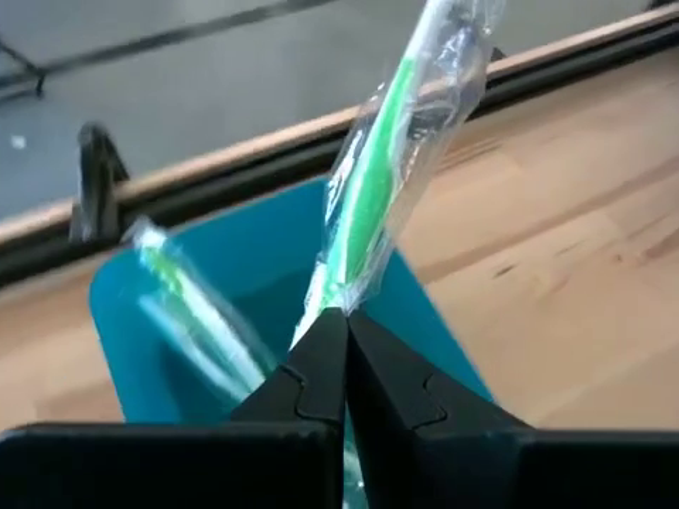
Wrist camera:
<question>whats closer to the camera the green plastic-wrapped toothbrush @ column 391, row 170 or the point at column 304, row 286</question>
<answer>The green plastic-wrapped toothbrush @ column 391, row 170</answer>
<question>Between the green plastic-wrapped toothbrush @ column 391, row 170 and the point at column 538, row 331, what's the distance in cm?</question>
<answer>18.7 cm</answer>
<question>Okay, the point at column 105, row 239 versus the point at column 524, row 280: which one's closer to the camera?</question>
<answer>The point at column 105, row 239</answer>
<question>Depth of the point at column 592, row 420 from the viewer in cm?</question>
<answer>24.1 cm</answer>
